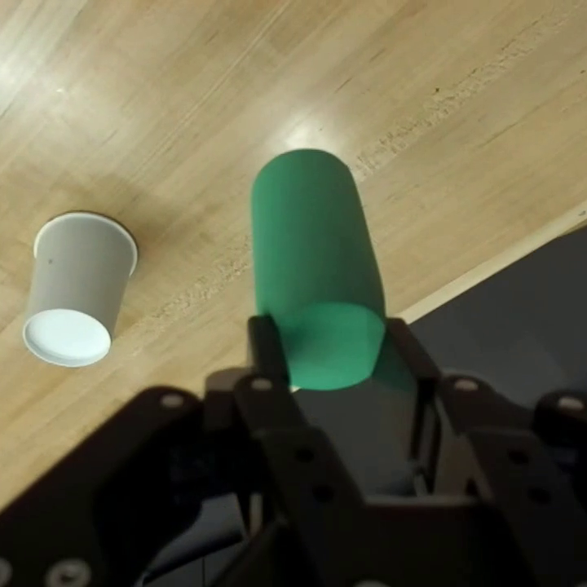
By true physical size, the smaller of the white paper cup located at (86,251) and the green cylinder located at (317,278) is the green cylinder.
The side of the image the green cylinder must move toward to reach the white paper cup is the left.
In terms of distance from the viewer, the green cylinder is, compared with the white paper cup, closer.
